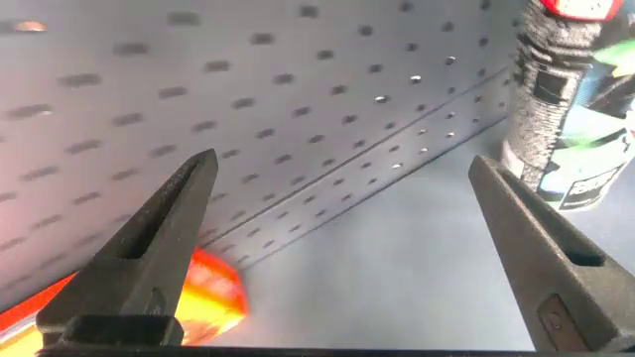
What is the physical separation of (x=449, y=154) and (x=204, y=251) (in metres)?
0.216

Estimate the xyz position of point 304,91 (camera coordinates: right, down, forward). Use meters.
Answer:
(-0.008, -0.051, 0.182)

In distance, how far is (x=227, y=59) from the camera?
153 millimetres

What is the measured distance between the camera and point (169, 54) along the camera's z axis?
0.140 meters

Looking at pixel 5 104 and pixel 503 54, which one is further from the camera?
pixel 503 54

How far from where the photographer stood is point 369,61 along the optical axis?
0.186 metres

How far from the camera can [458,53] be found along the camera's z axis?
0.680 feet

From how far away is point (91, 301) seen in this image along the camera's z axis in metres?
0.069

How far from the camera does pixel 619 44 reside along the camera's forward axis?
0.128m

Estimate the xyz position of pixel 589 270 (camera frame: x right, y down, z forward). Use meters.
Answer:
(0.065, 0.021, 0.078)

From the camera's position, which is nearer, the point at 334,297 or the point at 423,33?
the point at 423,33

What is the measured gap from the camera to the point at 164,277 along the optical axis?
88 millimetres

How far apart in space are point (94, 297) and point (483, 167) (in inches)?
4.84

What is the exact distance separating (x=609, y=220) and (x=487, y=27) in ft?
0.498

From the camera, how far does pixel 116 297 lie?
0.070m

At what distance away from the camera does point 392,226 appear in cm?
26.2

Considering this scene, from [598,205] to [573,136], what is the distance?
91 mm

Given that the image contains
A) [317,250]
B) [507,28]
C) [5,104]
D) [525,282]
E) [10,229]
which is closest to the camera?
[525,282]

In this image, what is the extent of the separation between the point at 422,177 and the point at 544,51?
0.475 ft

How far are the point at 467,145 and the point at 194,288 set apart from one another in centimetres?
24.1

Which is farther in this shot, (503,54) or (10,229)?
(503,54)

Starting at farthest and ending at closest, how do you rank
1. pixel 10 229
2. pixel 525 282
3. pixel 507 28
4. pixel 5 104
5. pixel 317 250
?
pixel 317 250, pixel 507 28, pixel 10 229, pixel 5 104, pixel 525 282

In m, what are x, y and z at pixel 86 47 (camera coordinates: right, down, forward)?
(-0.091, -0.053, 0.126)
